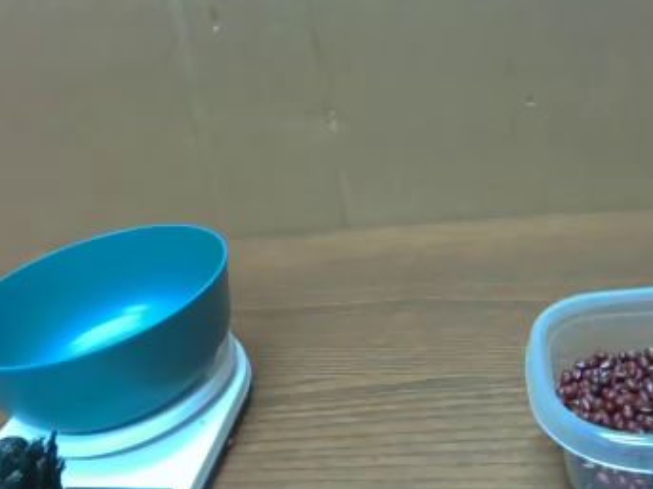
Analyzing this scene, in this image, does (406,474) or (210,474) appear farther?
(210,474)

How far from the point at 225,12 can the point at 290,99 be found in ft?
0.331

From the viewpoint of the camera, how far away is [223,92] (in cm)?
62.8

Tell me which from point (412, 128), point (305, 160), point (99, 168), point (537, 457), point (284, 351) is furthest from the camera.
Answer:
point (99, 168)

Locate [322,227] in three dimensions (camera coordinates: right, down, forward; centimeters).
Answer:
(-0.3, -1.8, 66.5)

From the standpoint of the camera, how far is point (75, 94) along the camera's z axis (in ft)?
2.196

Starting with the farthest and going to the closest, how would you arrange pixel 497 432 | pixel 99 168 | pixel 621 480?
pixel 99 168, pixel 497 432, pixel 621 480

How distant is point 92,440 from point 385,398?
0.571ft

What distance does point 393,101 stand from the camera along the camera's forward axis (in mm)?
589

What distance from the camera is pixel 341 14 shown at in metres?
0.567

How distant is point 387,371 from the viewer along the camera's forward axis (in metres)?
0.419

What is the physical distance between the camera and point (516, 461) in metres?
0.326

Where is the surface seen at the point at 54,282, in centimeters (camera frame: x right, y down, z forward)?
(-18.9, 2.7, 44.2)

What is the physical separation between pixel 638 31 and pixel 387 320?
326mm

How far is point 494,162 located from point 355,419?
0.314 meters

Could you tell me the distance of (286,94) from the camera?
61.3 centimetres

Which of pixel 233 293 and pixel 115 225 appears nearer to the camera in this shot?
pixel 233 293

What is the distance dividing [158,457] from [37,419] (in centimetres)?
6.8

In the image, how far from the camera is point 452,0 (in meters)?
0.538

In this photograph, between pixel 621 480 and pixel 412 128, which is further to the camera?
pixel 412 128

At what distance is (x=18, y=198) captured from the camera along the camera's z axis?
2.452 feet

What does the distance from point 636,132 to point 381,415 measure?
0.362 m

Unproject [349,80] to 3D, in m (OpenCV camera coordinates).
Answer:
(0.023, -0.157, 0.592)
